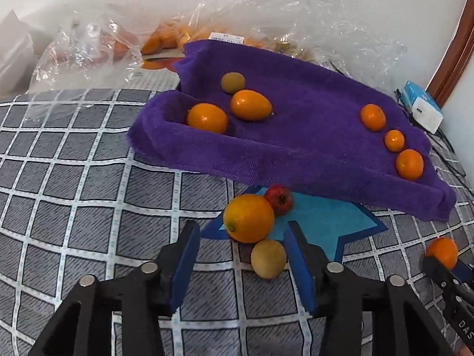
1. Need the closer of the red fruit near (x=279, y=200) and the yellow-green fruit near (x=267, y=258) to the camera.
The yellow-green fruit is nearer the lens.
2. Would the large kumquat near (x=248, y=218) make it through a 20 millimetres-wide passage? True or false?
False.
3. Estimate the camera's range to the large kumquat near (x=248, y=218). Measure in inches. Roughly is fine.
The depth is 5 inches.
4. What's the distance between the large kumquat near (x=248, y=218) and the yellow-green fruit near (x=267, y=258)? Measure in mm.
28 millimetres
